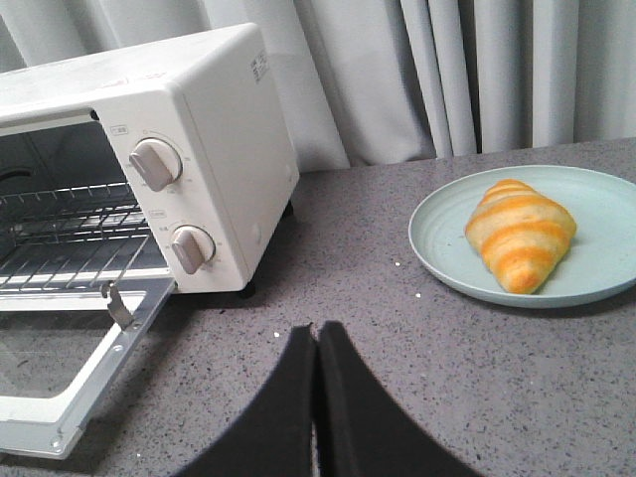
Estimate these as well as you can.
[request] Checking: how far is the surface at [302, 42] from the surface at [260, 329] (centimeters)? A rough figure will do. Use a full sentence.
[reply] The distance of the surface at [302, 42] from the surface at [260, 329] is about 35 centimetres.
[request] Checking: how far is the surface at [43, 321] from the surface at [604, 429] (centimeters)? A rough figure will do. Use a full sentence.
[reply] The distance of the surface at [43, 321] from the surface at [604, 429] is about 49 centimetres.
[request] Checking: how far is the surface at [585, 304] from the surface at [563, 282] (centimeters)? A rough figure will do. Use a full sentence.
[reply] The distance of the surface at [585, 304] from the surface at [563, 282] is about 2 centimetres.
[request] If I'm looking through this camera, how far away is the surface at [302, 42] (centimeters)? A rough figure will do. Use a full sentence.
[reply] The surface at [302, 42] appears at a camera distance of 58 centimetres.
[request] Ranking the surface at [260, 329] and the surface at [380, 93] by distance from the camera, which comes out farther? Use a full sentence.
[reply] Comparing how far the surface at [260, 329] and the surface at [380, 93] are from the camera, the farther is the surface at [380, 93].
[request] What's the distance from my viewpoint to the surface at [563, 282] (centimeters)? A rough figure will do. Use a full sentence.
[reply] The surface at [563, 282] sits 37 centimetres from the camera.
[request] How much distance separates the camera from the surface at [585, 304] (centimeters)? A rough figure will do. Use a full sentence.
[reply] By my estimate, the surface at [585, 304] is 36 centimetres from the camera.
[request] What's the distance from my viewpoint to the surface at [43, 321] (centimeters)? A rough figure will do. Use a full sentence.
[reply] Seen from the camera, the surface at [43, 321] lies at a depth of 50 centimetres.
